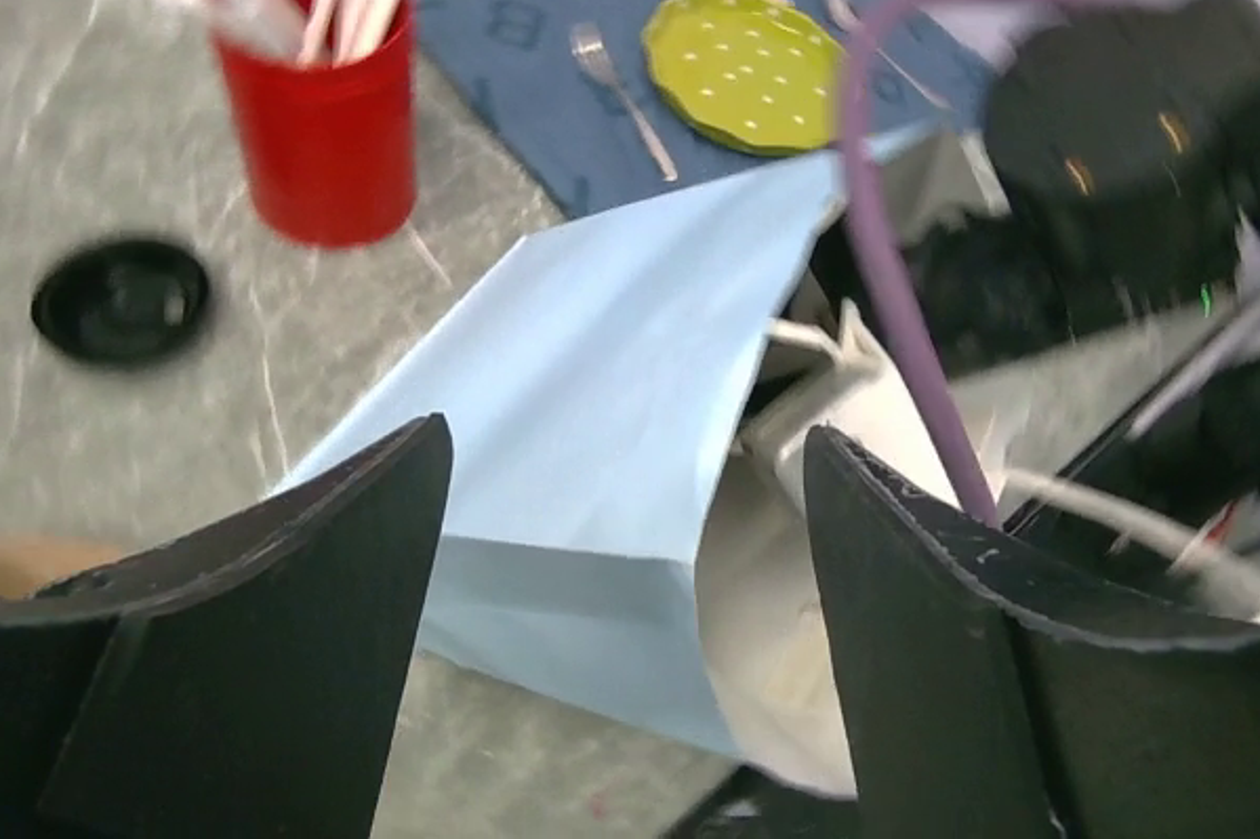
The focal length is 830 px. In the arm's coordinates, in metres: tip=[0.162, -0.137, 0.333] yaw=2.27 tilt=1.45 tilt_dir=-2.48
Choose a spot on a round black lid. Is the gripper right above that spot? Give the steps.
Round black lid: at (125, 301)
Spot straight below the gripper: (537, 571)
Error right in the picture ≈ -0.218 m
Error up in the picture ≈ 0.202 m
Picture right, in the arm's axes = (cos(yaw), sin(yaw)) = (cos(2.27), sin(2.27)) = (-0.644, 0.765)
Picture up, in the arm's axes = (-sin(yaw), cos(yaw)) = (-0.765, -0.644)
Move = error right × picture right + error up × picture up = -0.218 × (-0.644, 0.765) + 0.202 × (-0.765, -0.644) = (-0.014, -0.297) m
New position = tip + move = (0.162, -0.137) + (-0.014, -0.297) = (0.148, -0.434) m
Length of the move = √((-0.014)² + (-0.297)²) = 0.297 m
Lined up (within 0.02 m)? 0.297 ≥ 0.02, so no
